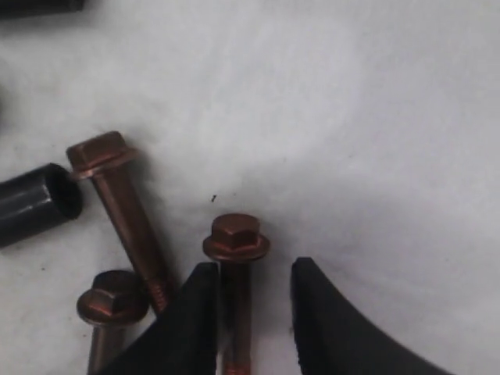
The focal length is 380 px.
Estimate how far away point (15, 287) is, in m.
0.12
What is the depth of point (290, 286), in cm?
12.6
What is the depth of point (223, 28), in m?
0.11
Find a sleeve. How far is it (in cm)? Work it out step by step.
Position in the image: (35, 203)
Edges: (22, 174), (45, 231)
Size in pixels = √((45 - 22)² + (231 - 174)²) = 61 px
True size ≈ 1.6 cm
Distance from the camera = focal length · true size / size in pixels = 380 · 1.6 / 61 = 10.0 cm
